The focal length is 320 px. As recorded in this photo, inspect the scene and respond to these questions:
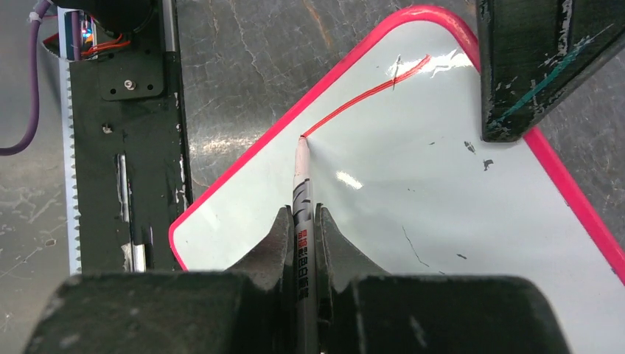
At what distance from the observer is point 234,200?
0.232 metres

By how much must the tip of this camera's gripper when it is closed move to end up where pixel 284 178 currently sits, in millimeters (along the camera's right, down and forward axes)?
(-15, -17, 50)

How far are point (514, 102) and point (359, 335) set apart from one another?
115mm

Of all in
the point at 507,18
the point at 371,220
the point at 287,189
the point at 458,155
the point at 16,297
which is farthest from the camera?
the point at 16,297

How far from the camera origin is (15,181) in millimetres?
338

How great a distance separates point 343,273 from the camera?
73 mm

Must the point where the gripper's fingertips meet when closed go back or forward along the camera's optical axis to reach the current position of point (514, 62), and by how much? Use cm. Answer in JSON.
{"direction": "back", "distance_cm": 4.2}

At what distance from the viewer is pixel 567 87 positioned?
0.105 meters

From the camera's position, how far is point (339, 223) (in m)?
0.187

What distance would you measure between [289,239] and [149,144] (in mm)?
299

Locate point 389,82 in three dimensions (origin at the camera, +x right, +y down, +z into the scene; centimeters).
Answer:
(3.6, -4.4, 14.7)

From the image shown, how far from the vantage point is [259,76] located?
0.350 meters

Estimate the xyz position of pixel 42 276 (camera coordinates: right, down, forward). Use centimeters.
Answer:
(-28.1, 10.3, 33.0)

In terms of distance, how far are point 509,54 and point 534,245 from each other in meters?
0.080

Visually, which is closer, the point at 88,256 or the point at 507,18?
the point at 507,18

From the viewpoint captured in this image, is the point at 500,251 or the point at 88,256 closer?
the point at 500,251

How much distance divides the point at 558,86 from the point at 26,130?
0.458 m

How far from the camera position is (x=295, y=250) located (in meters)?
0.091

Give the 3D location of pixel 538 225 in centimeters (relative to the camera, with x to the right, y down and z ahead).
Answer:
(9.4, 2.0, 13.0)

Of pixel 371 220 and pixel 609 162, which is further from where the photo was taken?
pixel 609 162

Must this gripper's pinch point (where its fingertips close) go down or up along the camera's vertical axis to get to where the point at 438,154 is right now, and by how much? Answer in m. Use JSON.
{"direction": "up", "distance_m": 0.027}

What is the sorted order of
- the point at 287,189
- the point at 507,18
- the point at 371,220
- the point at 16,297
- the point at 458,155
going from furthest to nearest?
the point at 16,297, the point at 287,189, the point at 371,220, the point at 458,155, the point at 507,18

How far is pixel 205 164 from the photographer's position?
0.343 metres

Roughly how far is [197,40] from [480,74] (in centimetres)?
32.5

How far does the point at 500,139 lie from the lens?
12.3 cm

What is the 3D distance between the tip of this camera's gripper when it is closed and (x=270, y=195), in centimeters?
6.7

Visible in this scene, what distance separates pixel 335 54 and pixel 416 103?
234mm
